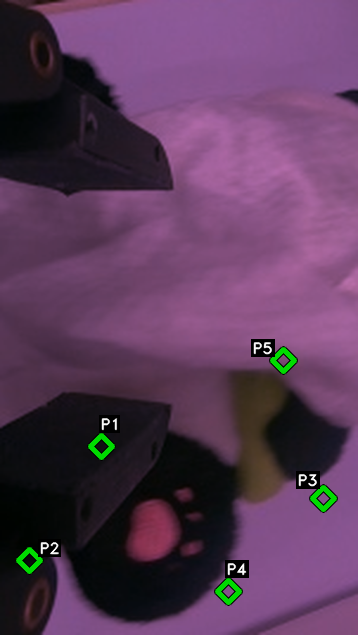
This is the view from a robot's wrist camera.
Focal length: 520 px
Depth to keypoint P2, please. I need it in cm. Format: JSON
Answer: {"result_cm": 7.0}
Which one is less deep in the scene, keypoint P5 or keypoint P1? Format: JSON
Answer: {"result": "keypoint P1"}
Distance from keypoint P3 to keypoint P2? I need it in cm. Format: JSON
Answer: {"result_cm": 27.4}
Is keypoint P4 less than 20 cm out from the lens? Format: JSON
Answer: {"result": false}
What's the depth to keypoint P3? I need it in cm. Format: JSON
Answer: {"result_cm": 31.3}
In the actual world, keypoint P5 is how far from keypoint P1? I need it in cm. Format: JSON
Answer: {"result_cm": 4.2}
